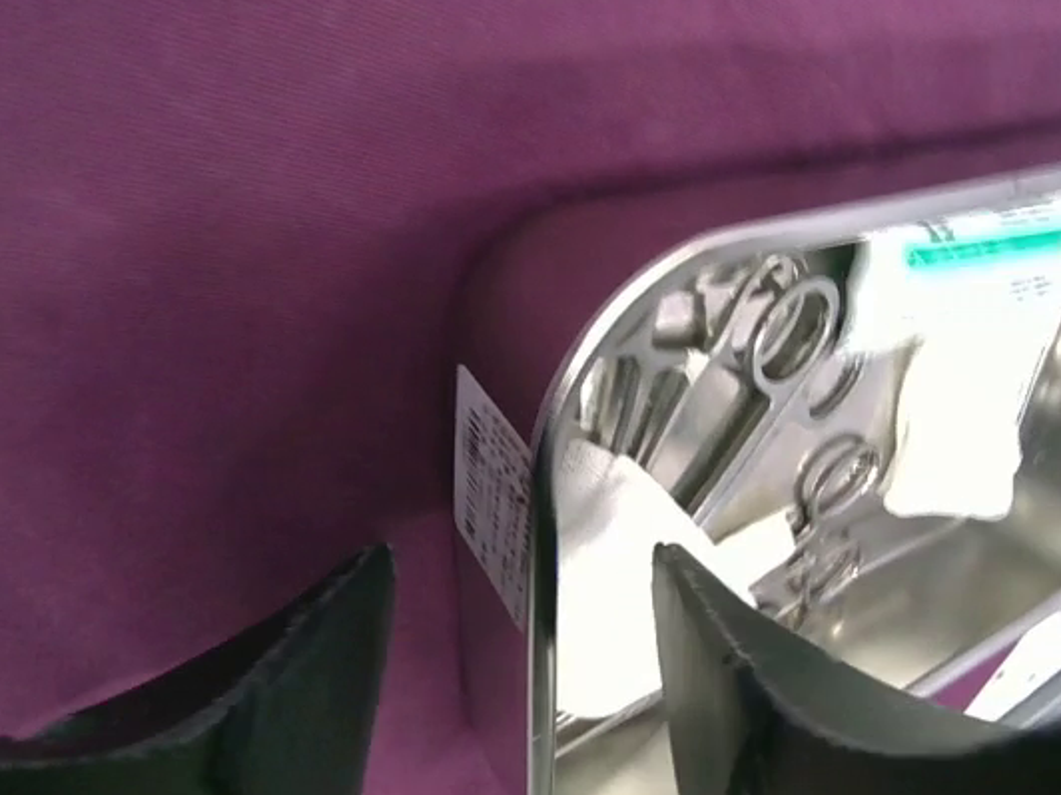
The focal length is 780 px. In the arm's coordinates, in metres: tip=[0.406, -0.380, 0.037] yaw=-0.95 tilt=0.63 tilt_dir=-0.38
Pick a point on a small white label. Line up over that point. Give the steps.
Small white label: pixel (495, 459)
Spot straight below the gripper: (485, 509)
Gap right in the image ≈ -0.010 m
Gap up in the image ≈ 0.029 m
Image right, in the arm's axes = (cos(yaw), sin(yaw)) = (cos(-0.95), sin(-0.95)) = (0.582, -0.813)
Image up, in the arm's axes = (-sin(yaw), cos(yaw)) = (0.813, 0.582)
Move = gap right · image right + gap up · image up = -0.010 · (0.582, -0.813) + 0.029 · (0.813, 0.582) = (0.018, 0.025) m
Target = tip + move = (0.406, -0.380) + (0.018, 0.025) = (0.424, -0.355) m
Distance to move = √(0.018² + 0.025²) = 0.031 m
Lined up before the move (within 0.02 m)? 0.031 ≥ 0.02, so no
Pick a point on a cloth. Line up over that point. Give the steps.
Cloth: pixel (220, 170)
Spot straight below the gripper: (485, 509)
Gap right in the image ≈ -0.038 m
Gap up in the image ≈ 0.073 m
Image right, in the arm's axes = (cos(yaw), sin(yaw)) = (cos(-0.95), sin(-0.95)) = (0.582, -0.813)
Image up, in the arm's axes = (-sin(yaw), cos(yaw)) = (0.813, 0.582)
Move = gap right · image right + gap up · image up = -0.038 · (0.582, -0.813) + 0.073 · (0.813, 0.582) = (0.037, 0.073) m
Target = tip + move = (0.406, -0.380) + (0.037, 0.073) = (0.443, -0.307) m
Distance to move = √(0.037² + 0.073²) = 0.082 m
Lined up before the move (within 0.02 m)? 0.082 ≥ 0.02, so no
